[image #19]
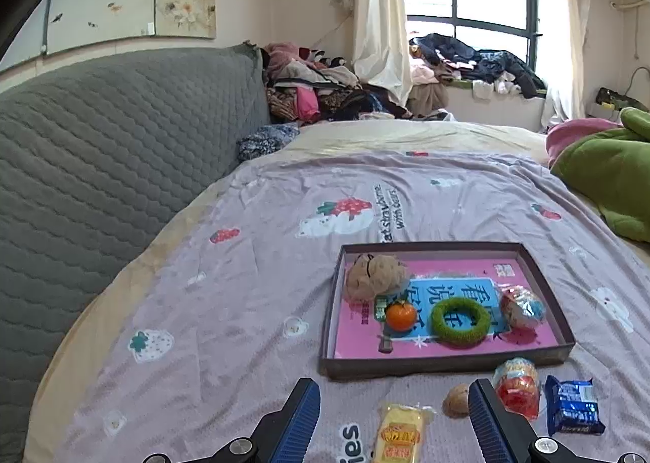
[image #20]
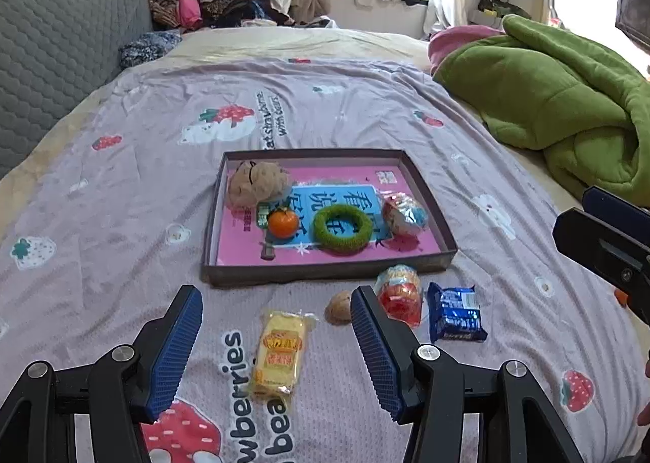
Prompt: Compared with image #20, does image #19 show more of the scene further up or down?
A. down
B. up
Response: B

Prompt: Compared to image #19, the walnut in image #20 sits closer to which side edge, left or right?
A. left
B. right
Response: A

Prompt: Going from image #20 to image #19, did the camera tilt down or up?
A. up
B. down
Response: A

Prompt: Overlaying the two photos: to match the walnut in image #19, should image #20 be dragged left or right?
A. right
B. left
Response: A

